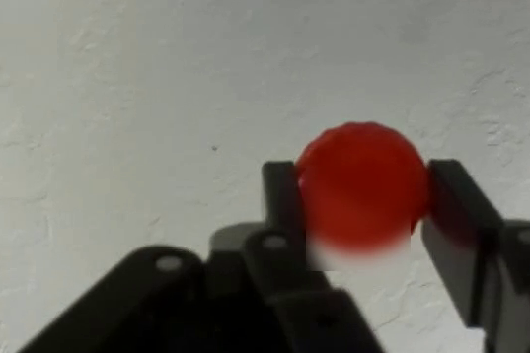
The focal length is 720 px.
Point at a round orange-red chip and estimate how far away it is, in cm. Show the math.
Pixel: (360, 166)
Endpoints: (352, 122), (376, 249)
Size in pixels = √((376 − 352)² + (249 − 122)²) = 129 px
True size ≈ 2.8 cm
Distance from the camera = focal length × true size / size in pixels = 720 × 2.8 / 129 = 15.6 cm
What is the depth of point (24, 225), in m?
0.331
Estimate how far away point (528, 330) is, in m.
0.101
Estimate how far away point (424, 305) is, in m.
0.360
